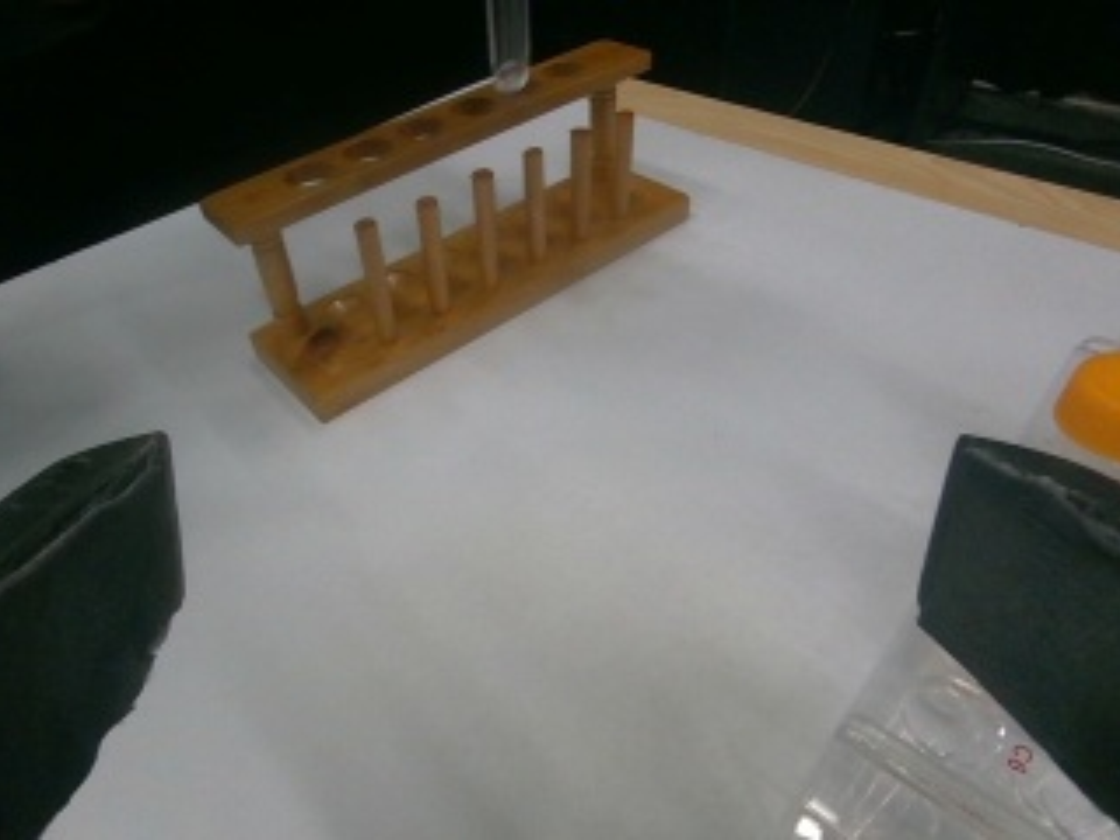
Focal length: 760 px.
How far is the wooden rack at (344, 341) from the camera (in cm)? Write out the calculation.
Actual size ~ 19.5 cm
Edges: (271, 306), (631, 158)
Size in pixels = sqrt((631 - 271)**2 + (306 - 158)**2) = 389 px
Depth = focal length * actual size / size in pixels = 760 * 19.5 / 389 = 38.1 cm
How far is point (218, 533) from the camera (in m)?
0.295
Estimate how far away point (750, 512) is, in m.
0.275
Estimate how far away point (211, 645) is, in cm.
25.7
